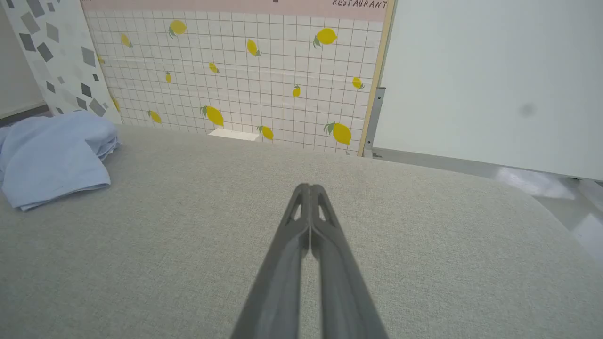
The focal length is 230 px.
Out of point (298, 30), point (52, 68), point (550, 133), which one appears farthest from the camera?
point (52, 68)

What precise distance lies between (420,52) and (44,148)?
1.15 metres

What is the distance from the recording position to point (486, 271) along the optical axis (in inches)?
10.71

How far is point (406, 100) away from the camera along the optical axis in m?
1.04

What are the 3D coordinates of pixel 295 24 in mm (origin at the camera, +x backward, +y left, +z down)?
(-819, 24, -510)

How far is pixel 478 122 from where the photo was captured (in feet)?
3.34

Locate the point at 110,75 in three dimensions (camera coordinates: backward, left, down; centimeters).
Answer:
(-109.7, 93.4, -45.2)

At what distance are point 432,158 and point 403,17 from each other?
65.4 centimetres

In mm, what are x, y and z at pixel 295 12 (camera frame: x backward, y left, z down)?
(-801, 22, -541)

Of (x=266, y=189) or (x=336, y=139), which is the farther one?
(x=336, y=139)

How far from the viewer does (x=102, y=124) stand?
1.313 feet

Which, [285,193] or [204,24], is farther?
[204,24]

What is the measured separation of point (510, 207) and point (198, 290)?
493mm

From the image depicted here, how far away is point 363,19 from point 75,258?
0.92 metres

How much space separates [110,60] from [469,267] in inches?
58.43

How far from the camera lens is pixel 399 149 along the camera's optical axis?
3.816 feet

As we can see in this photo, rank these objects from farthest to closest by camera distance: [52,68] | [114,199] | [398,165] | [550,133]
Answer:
[52,68] → [550,133] → [398,165] → [114,199]

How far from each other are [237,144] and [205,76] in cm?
66.7

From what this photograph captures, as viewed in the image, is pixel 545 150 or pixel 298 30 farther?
pixel 545 150

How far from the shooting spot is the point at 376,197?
1.201 ft

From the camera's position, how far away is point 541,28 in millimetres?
799

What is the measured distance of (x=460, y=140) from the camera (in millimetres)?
1074

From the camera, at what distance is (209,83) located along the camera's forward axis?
1.01 m
